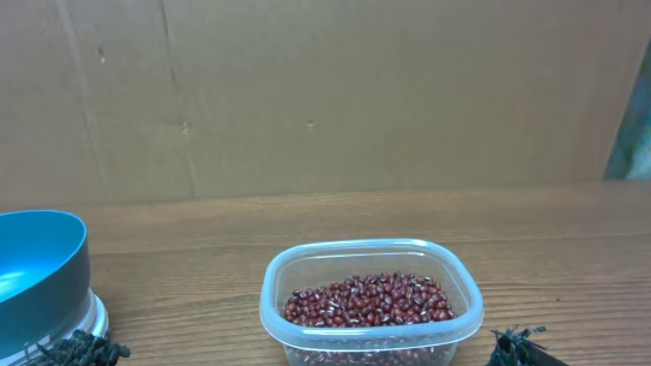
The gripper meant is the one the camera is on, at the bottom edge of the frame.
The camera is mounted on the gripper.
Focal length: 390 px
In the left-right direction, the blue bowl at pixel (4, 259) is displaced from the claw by 29 cm to the left.
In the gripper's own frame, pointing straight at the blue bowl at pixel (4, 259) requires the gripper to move down.
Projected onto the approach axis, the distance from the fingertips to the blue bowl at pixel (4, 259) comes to 24 cm.
